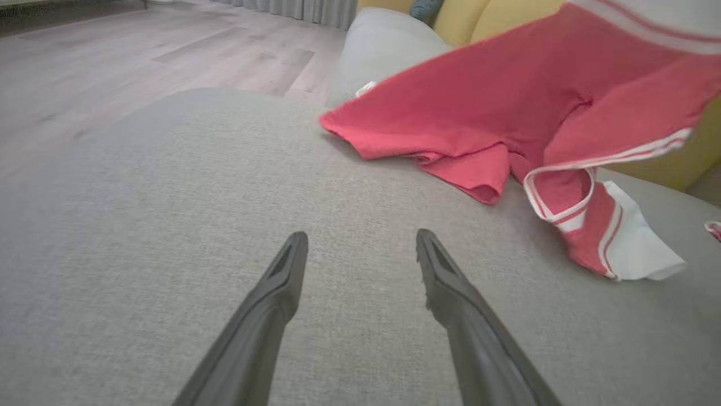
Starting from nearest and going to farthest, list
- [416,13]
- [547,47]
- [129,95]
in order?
[547,47] < [129,95] < [416,13]

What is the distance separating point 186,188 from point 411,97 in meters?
0.23

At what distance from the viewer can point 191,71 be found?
1375 millimetres

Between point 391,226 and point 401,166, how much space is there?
9.6 cm

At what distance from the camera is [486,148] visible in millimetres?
304

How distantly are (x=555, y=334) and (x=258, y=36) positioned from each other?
269.5cm

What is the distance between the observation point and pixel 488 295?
0.20m

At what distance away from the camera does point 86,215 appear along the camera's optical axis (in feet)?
0.63

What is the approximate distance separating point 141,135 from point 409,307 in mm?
312

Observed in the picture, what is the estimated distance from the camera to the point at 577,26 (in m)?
0.23

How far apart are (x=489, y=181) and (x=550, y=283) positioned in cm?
10.4

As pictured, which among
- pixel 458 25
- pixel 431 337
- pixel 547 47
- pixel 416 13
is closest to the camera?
pixel 431 337

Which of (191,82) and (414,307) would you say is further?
(191,82)

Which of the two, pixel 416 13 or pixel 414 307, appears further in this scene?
pixel 416 13

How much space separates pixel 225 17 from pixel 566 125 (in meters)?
3.22

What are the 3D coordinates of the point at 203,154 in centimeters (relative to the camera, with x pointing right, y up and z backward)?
(-15.2, 5.8, -26.4)

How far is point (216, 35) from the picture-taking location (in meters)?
1.97

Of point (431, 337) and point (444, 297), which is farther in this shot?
point (431, 337)

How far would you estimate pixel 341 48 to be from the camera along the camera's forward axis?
2426mm

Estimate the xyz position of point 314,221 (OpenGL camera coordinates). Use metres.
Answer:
(-0.037, -0.005, -0.220)

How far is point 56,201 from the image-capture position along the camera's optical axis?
0.652ft

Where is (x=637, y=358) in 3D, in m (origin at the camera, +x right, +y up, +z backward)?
(0.200, -0.104, -0.186)

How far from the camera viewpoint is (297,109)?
38.7 centimetres
